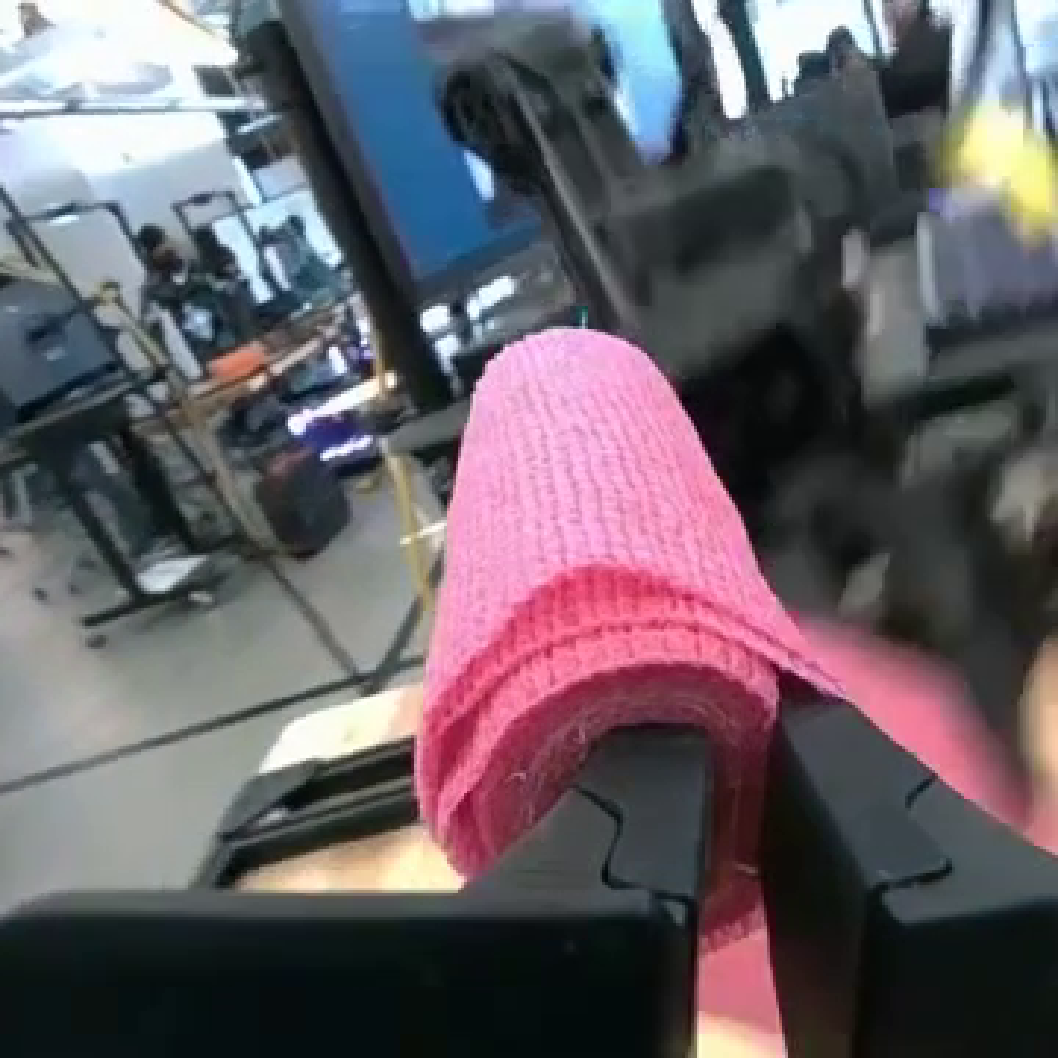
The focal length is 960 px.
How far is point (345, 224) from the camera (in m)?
0.88
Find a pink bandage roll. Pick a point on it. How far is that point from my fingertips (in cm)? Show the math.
Where the fingertips would meet: at (731, 704), depth ≈ 11.0 cm
Pink bandage roll: at (612, 627), depth ≈ 8.7 cm
Forward = object depth − fingertip depth = 8.7 − 11.0 = -2.3 cm
Right of the fingertips ≈ -1.3 cm
Down from the fingertips ≈ -1.1 cm
Straight-line distance = √(forward² + right² + down²) = √((-2.3)² + (-1.3)² + (-1.1)²) = 2.9 cm
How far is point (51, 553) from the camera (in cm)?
504.7
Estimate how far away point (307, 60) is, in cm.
78.2
